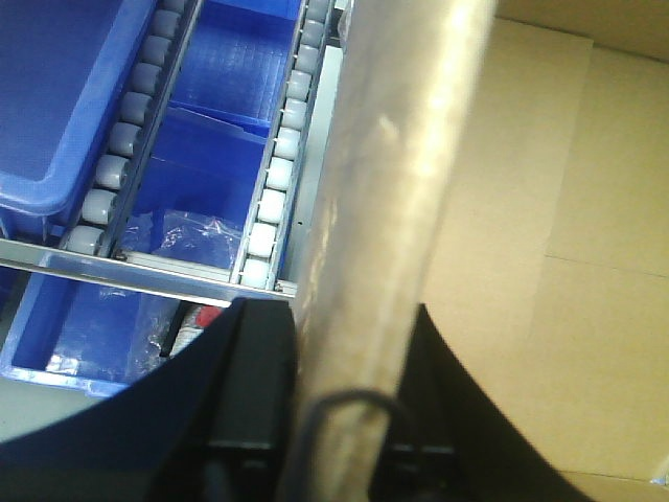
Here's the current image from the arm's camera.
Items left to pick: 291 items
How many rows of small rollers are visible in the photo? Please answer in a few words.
Two rows.
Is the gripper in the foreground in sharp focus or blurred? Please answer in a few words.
It is blurred.
Compute the depth of the box at (387, 168) in camera coordinates. In inches, please.
2.8 inches
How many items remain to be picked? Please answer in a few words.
291 items
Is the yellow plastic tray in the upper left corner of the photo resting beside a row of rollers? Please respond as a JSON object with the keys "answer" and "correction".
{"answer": "yes", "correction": "The plastic tray is blue, not yellow."}
depth check: point (218, 400) vs point (441, 231), which is farther
Point (441, 231)
